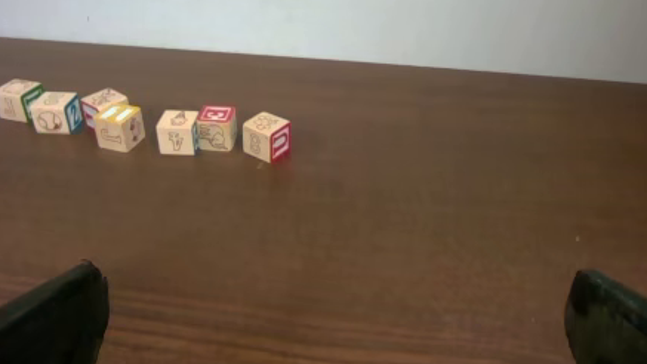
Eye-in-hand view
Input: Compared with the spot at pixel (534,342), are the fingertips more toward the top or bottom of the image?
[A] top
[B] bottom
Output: A
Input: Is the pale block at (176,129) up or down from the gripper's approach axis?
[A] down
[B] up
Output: A
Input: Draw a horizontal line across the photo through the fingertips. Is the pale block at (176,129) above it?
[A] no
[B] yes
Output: B
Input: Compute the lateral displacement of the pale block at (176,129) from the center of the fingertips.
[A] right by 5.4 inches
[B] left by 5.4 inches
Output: B
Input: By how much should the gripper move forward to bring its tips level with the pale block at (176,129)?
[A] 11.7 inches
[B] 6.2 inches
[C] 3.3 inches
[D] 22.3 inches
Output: A
